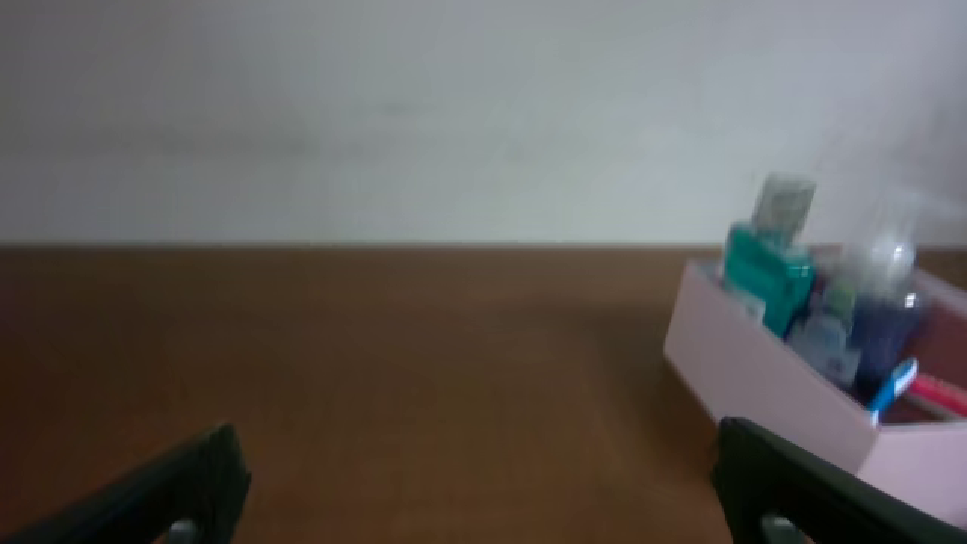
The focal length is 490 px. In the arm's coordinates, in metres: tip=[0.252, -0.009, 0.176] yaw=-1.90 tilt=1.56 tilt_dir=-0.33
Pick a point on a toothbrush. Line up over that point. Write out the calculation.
Toothbrush: at (901, 378)
Going straight down, the gripper lands: below the image
Gap right in the image ≈ 0.322 m
Gap up in the image ≈ 0.223 m
Image right, in the arm's axes = (cos(yaw), sin(yaw)) = (cos(-1.90), sin(-1.90)) = (-0.323, -0.946)
Image up, in the arm's axes = (-sin(yaw), cos(yaw)) = (0.946, -0.323)
Move = gap right * image right + gap up * image up = 0.322 * (-0.323, -0.946) + 0.223 * (0.946, -0.323) = (0.107, -0.377) m
Target = tip + move = (0.252, -0.009) + (0.107, -0.377) = (0.359, -0.386) m
Length of the move = sqrt(0.107^2 + (-0.377)^2) = 0.392 m
Lined up before moving (within 0.02 m)? 0.392 >= 0.02, so no
